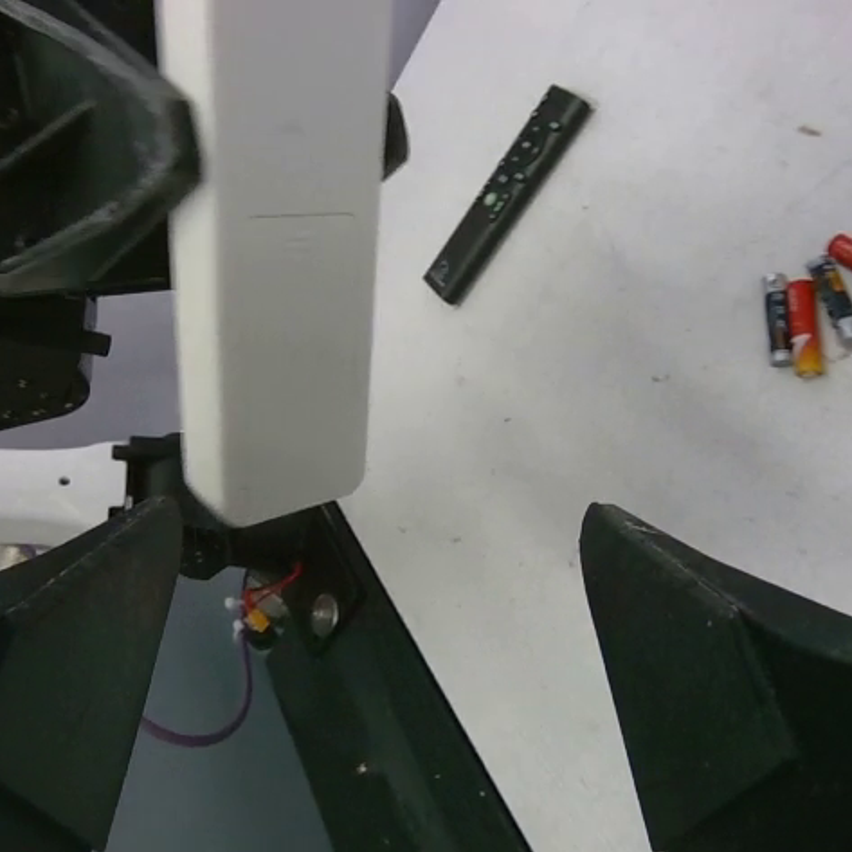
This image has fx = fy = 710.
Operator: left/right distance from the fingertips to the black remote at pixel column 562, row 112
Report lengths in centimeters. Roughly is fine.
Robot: Probably 11 centimeters to the right.
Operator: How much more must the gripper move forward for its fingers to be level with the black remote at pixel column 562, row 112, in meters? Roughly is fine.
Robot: Around 0.35 meters forward.
